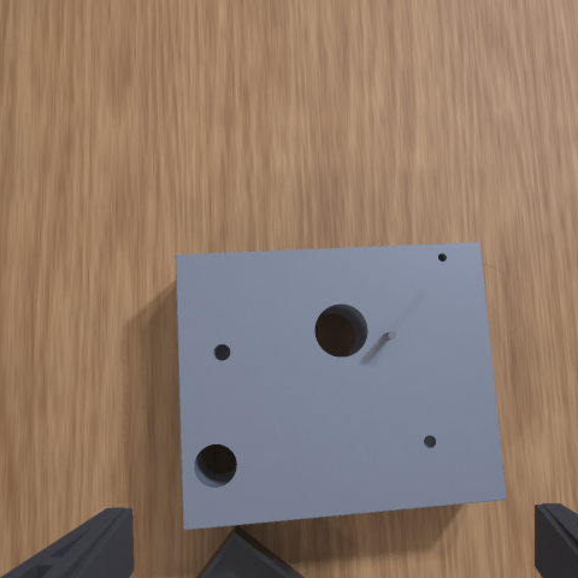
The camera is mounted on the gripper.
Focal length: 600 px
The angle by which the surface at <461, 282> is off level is 0°.
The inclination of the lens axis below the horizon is 81°.
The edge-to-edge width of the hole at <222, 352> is 9 mm.
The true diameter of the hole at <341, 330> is 31 mm.
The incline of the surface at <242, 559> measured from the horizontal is 0°.
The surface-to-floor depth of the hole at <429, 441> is 6 mm.
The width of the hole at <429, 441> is 7 mm.
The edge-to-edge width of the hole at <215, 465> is 23 mm.
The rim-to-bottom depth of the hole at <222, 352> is 14 mm.
